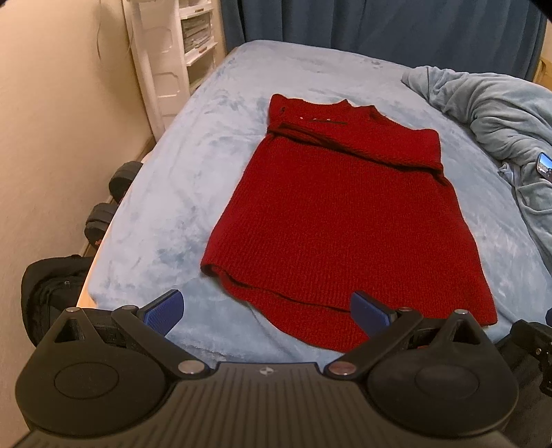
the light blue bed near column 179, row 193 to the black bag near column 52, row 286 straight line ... 37.8 cm
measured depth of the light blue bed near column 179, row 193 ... 45.2 cm
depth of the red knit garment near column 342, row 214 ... 42.2 cm
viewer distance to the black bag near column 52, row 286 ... 41.4 cm
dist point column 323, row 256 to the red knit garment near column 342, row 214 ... 9.7 cm
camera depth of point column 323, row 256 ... 36.5 cm
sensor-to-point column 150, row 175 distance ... 48.6 cm
